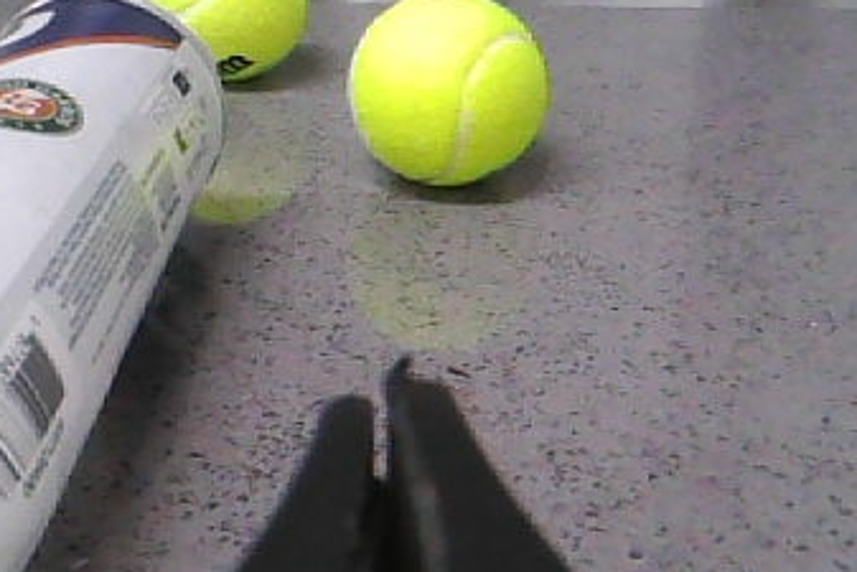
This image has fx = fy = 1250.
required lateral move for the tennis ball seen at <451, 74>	right
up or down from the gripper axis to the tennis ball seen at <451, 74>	down
